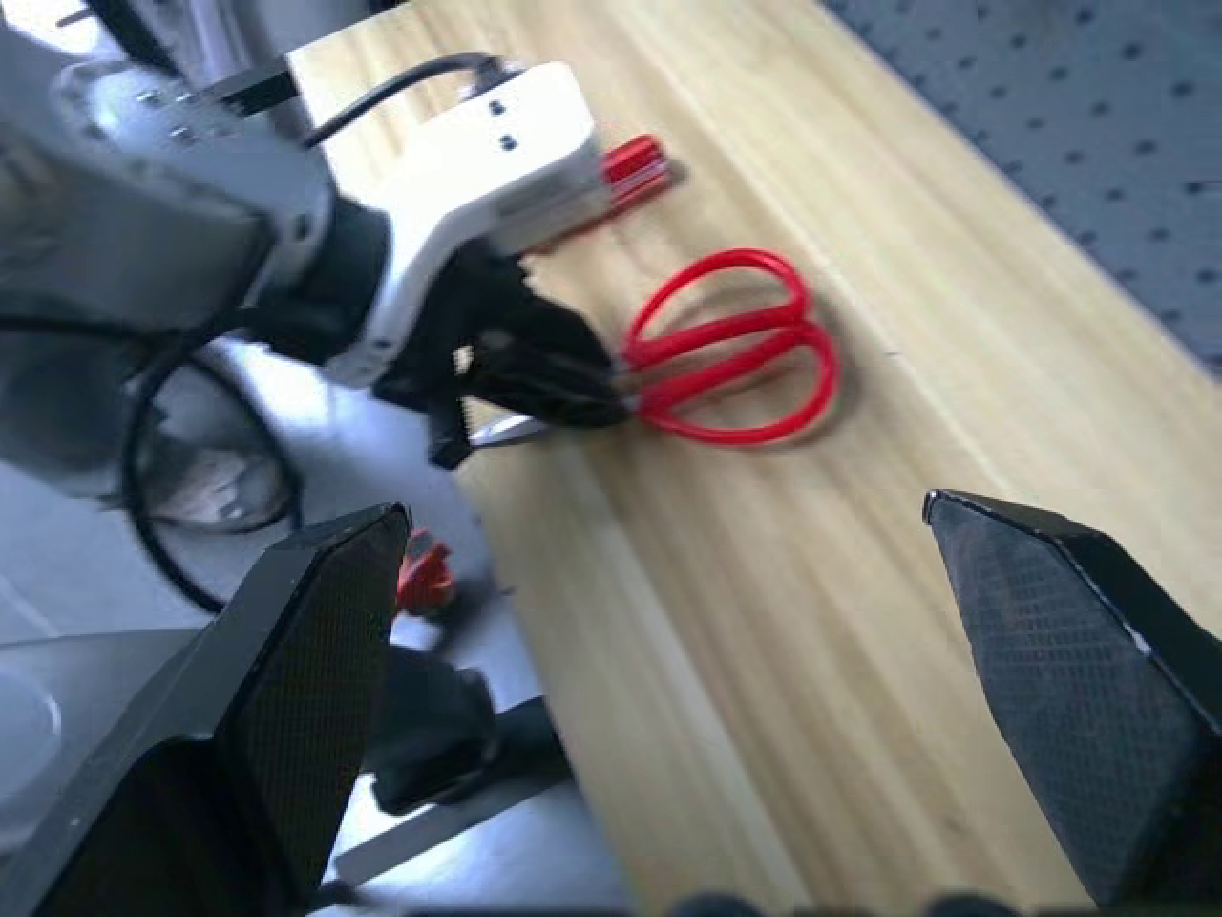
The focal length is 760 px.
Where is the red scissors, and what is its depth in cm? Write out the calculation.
Location: (787, 319)
Endpoints: (628, 404), (808, 317)
Size in pixels = √((808 - 628)² + (404 - 317)²) = 200 px
True size ≈ 8.3 cm
Distance from the camera = focal length · true size / size in pixels = 760 · 8.3 / 200 = 31.5 cm
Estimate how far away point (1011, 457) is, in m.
0.29
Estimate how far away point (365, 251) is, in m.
0.23
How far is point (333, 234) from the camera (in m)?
0.23
